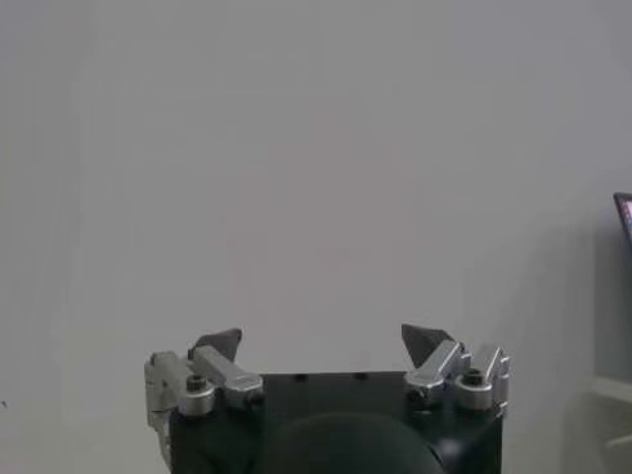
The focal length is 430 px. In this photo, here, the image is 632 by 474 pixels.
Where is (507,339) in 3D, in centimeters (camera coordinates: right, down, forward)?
(26.4, 14.1, 58.6)

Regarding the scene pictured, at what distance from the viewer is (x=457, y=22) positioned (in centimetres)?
62.2

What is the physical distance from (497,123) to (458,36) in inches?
5.41

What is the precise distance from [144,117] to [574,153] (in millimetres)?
609

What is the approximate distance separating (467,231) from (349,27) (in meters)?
0.322

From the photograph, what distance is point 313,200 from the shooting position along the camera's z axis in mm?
559

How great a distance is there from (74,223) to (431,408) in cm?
48.3

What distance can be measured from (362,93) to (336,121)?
56 mm

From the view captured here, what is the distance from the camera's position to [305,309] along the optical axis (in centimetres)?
54.5

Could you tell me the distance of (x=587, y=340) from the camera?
1.979ft

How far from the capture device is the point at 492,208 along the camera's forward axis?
60.5cm

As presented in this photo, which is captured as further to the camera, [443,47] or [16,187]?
[443,47]

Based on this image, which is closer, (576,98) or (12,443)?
(12,443)

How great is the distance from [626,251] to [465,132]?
0.303m

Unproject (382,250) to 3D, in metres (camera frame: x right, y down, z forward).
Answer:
(0.089, 0.018, 0.571)

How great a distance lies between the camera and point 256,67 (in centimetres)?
54.7

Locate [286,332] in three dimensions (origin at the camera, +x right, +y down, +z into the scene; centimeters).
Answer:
(-3.7, 12.1, 53.7)

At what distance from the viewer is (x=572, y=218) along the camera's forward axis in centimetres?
62.5

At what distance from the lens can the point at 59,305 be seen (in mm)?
494

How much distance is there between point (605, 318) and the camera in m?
0.612

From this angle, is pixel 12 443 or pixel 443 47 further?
pixel 443 47
